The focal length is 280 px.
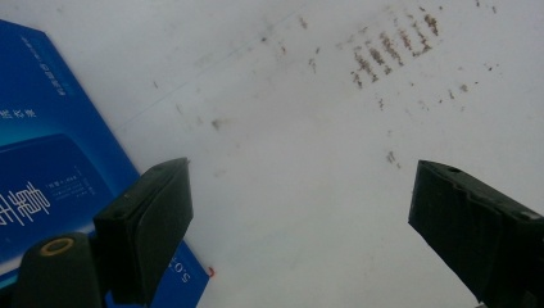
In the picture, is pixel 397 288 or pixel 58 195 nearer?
pixel 58 195

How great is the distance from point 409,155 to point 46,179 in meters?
0.25

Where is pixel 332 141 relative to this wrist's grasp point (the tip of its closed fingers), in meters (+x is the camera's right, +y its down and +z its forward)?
(0.039, -0.016, 0.110)

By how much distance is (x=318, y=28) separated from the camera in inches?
8.16

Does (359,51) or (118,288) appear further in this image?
(359,51)

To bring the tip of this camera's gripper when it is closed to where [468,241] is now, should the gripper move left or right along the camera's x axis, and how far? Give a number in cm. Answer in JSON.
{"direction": "right", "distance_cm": 4.0}

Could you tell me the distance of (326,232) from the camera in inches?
9.36

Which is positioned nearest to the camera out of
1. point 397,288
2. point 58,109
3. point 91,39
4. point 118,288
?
point 118,288

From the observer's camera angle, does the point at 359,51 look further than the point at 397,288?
No

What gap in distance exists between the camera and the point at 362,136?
8.70 inches

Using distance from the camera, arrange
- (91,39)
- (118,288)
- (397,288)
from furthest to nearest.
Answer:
(397,288) → (91,39) → (118,288)

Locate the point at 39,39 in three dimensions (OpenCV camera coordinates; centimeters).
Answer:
(-17.3, -8.6, 20.6)

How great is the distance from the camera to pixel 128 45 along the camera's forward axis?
216 mm

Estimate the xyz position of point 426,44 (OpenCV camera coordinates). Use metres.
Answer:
(0.116, -0.082, 0.206)

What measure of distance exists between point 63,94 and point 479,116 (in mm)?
313

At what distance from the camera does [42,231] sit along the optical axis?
139mm

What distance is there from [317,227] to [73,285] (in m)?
0.20

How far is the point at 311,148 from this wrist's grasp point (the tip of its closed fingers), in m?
0.12

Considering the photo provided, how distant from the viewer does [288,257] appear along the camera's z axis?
244mm

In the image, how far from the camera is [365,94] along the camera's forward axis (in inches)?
8.45

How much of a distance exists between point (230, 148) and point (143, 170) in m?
0.08

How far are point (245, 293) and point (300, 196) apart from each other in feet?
0.35

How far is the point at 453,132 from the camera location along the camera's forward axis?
0.714 feet

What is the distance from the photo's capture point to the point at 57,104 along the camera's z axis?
0.19 metres

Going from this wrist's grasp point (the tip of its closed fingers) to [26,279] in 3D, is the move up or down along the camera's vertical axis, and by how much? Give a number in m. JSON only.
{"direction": "down", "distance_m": 0.017}

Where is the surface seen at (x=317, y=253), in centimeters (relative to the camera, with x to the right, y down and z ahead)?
(4.1, 8.7, 24.2)

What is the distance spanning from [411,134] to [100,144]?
240mm
